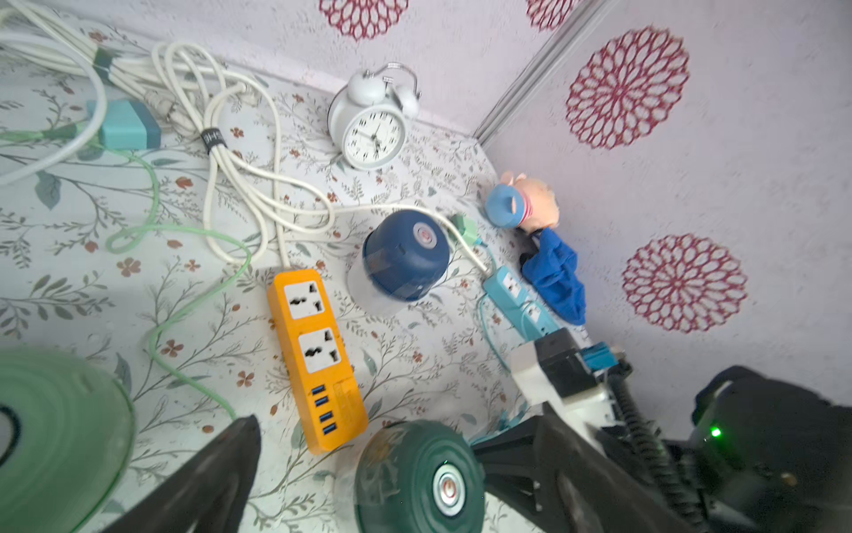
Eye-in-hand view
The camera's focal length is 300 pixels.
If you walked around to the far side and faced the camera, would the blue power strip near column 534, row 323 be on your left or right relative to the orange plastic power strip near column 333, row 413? left
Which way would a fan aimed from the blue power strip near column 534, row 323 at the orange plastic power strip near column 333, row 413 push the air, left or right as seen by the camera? left
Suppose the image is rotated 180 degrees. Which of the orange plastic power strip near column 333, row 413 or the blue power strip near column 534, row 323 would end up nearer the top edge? the orange plastic power strip
